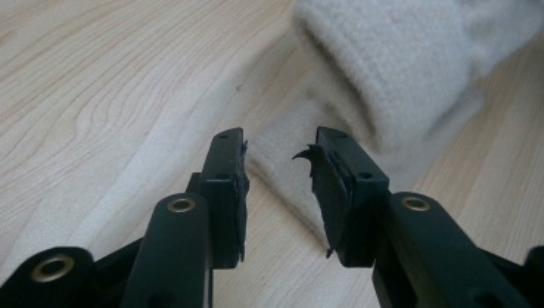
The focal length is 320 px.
Distance (the flat sock @ (280,151), the spot at (535,296)):
5.3in.
Distance (the spot at (537,255), the spot at (372,70)):
2.8in.
Distance (the spot at (223,98), the spot at (417,154)):
4.9in.
Distance (the spot at (43,165), the spot at (221,276)):
4.1in.
nearest pick (the spot at (372,70), the spot at (43,165)):
The spot at (372,70).
farther from camera (the spot at (221,276) vs the flat sock @ (280,151)):
The flat sock @ (280,151).
lens-to-spot at (417,154) distance:
8.0in.
